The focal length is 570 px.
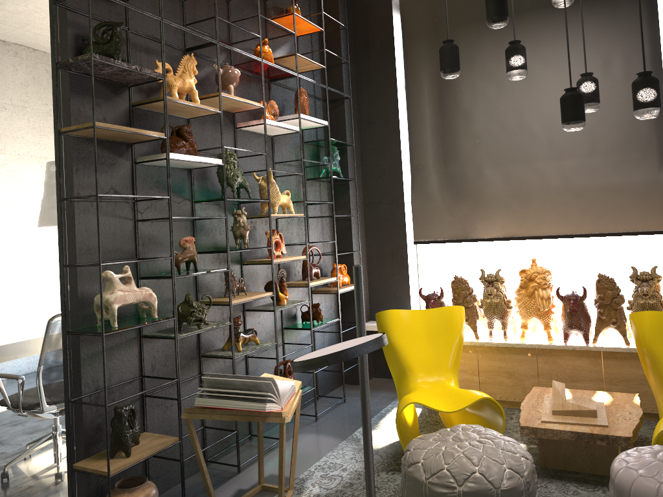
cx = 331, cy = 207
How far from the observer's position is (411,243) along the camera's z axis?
18.5 ft

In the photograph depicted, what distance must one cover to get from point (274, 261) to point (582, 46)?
3146mm

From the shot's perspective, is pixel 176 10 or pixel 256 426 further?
pixel 256 426

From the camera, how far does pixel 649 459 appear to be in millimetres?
2548

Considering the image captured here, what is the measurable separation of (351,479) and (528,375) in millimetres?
1762

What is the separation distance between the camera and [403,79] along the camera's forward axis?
5760 millimetres

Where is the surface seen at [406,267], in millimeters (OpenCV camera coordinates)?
(722, 585, 5527)

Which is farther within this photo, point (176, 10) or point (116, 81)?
point (176, 10)

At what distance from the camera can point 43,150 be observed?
2.90 meters

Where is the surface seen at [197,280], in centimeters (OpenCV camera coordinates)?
(-88, 48, 375)

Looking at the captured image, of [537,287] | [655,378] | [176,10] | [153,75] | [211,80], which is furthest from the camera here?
[537,287]

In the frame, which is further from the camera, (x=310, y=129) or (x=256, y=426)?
(x=310, y=129)

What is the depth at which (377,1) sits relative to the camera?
5686 millimetres

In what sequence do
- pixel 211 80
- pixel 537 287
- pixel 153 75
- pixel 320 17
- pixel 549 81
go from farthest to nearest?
pixel 320 17, pixel 549 81, pixel 537 287, pixel 211 80, pixel 153 75

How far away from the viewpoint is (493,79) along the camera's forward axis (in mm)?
5152

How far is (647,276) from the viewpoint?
13.1ft

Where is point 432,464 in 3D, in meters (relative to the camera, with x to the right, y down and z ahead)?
(0.49, 1.25, 2.78)

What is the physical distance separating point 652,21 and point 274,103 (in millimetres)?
3102

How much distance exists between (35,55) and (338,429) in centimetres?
319

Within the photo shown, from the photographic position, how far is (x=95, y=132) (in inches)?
110

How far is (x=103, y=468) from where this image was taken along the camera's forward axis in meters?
2.77

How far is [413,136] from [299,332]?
7.02ft

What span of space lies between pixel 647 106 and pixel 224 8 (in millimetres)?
2899
